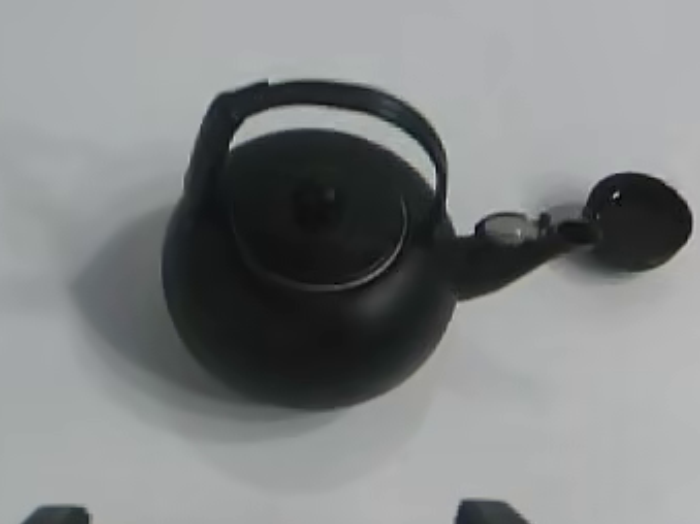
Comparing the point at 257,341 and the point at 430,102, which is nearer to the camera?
the point at 257,341

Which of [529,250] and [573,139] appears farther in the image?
[573,139]

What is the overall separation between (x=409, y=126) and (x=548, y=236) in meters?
0.08

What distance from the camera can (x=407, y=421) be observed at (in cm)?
47.7

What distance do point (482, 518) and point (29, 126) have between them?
1.606 feet

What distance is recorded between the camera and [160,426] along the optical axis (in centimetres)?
46.6

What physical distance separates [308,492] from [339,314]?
0.288 ft

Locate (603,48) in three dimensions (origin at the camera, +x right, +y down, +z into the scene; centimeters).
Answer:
(14.5, -12.2, 61.1)

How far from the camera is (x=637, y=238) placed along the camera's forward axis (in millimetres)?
514

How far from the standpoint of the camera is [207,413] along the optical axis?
471 mm

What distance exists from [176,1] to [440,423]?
30.4 centimetres

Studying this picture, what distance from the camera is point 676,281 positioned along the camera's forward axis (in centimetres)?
52.9

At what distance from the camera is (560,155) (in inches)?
22.33

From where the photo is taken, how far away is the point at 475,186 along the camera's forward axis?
1.812ft

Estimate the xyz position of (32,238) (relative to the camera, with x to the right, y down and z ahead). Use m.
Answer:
(-0.163, -0.012, 0.514)

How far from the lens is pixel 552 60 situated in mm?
604

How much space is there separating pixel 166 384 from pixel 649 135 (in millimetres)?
298

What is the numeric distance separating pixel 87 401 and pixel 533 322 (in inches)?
8.65

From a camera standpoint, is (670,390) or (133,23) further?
(133,23)

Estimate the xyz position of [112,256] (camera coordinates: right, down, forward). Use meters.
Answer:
(-0.121, -0.003, 0.512)

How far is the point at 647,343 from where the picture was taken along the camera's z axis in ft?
1.67
